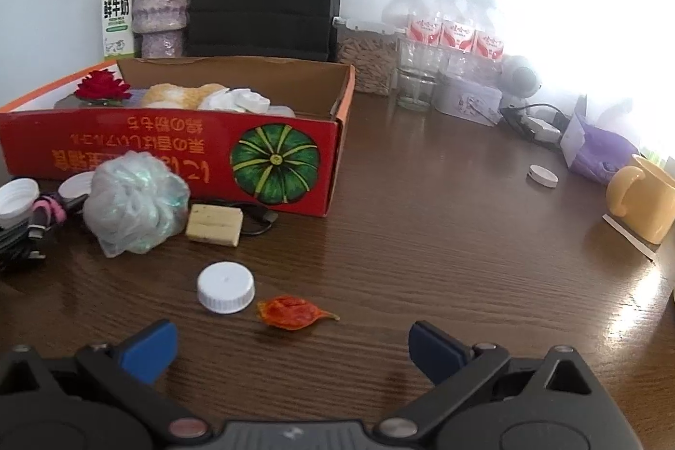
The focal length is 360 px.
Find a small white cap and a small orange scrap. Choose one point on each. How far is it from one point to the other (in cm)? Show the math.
Small white cap: at (225, 284), depth ≈ 18.3 cm
Small orange scrap: at (286, 312), depth ≈ 16.7 cm
Gap in the image plane ≈ 3.4 cm
Depth gap = 18.3 − 16.7 = 1.6 cm
Total distance = √(gap in the image plane² + depth gap²) = √(3.4² + 1.6²) = 3.8 cm
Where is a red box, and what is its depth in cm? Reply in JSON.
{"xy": [283, 165], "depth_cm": 23.0}
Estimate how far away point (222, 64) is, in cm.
41.1
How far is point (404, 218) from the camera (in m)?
0.263
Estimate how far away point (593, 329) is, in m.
0.175
